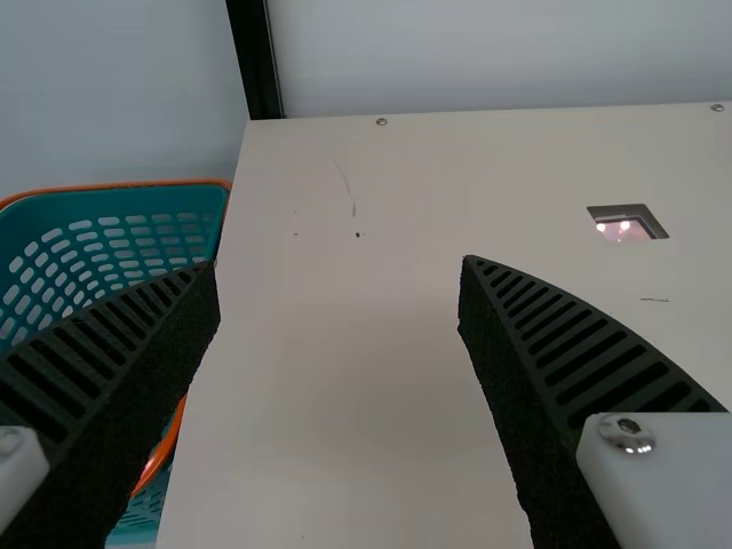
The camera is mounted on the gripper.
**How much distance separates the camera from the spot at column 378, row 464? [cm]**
approximately 28.4cm

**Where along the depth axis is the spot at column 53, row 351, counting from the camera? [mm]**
approximately 86mm

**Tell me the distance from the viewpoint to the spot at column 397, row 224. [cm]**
approximately 42.8cm

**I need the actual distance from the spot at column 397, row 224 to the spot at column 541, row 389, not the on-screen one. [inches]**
approximately 13.8in

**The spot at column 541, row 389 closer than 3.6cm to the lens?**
no

